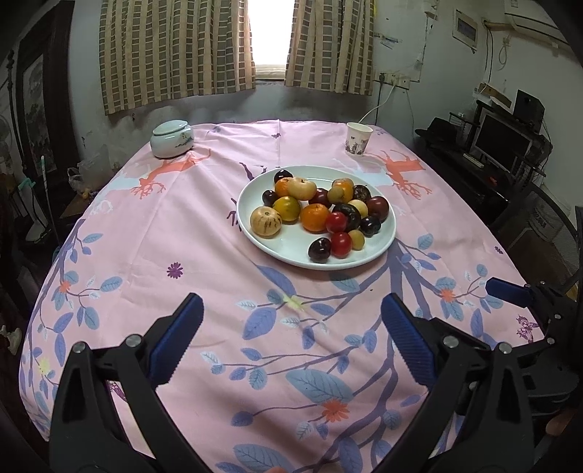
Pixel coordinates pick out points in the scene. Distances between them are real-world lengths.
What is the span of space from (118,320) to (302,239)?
0.287 m

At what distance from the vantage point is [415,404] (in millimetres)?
144

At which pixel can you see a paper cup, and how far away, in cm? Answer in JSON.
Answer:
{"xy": [357, 139], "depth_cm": 53.0}

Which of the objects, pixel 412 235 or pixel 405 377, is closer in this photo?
pixel 405 377

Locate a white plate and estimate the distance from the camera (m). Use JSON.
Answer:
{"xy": [379, 251], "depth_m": 0.278}

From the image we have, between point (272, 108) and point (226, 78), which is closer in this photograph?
point (226, 78)

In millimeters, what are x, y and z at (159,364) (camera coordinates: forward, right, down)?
(60, -48, 49)

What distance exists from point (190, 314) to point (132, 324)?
0.673ft

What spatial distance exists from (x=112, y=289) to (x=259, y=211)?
0.827 ft

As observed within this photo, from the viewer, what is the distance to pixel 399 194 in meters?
0.438

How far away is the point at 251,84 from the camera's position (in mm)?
983

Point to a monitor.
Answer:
(499,142)

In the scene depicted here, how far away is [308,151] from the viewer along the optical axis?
0.574m

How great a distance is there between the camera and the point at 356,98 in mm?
1099

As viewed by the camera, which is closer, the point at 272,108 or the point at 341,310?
the point at 341,310

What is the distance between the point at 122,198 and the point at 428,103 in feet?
5.446

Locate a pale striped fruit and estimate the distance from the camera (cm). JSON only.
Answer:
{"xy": [265, 221], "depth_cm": 30.5}

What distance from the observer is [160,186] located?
42.8cm

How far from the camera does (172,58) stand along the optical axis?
2.466 feet

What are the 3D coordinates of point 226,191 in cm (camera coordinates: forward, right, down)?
(40.7, -12.3, -7.4)

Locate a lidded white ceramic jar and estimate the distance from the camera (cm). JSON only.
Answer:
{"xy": [171, 139], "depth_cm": 51.1}

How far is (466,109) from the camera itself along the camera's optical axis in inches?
42.63
